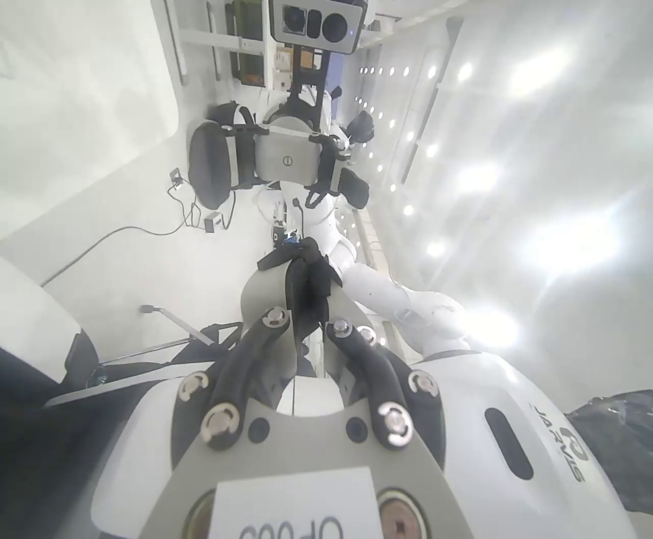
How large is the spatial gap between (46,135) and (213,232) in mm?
2116

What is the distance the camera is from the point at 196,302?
2.098 m

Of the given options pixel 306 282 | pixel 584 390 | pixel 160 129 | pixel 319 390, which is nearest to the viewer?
pixel 306 282

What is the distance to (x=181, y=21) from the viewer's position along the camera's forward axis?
1.517 meters

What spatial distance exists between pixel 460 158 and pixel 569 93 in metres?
1.534

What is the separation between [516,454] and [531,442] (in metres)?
0.024

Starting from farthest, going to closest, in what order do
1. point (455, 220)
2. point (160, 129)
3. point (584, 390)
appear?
point (455, 220) → point (584, 390) → point (160, 129)

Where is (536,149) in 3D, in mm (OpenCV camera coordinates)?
(3476, -1842, 3554)

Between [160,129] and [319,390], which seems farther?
[160,129]

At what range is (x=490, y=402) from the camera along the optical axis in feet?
1.018

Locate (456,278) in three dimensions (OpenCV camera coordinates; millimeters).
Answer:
(3051, 229, 4876)

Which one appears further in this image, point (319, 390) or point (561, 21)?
point (561, 21)

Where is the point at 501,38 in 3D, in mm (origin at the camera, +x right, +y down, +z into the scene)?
(3112, -3808, 3778)

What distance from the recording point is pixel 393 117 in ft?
19.809

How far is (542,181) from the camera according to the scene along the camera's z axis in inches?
138.22

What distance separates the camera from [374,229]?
665.0 centimetres

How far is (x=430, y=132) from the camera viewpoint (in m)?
5.118

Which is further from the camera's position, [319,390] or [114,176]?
[114,176]

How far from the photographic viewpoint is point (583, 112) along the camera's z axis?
3.086 m

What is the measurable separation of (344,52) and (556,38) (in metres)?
5.549

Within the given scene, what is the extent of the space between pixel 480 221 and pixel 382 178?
2.991m

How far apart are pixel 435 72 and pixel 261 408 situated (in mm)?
6908

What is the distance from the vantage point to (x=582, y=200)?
310.9 centimetres
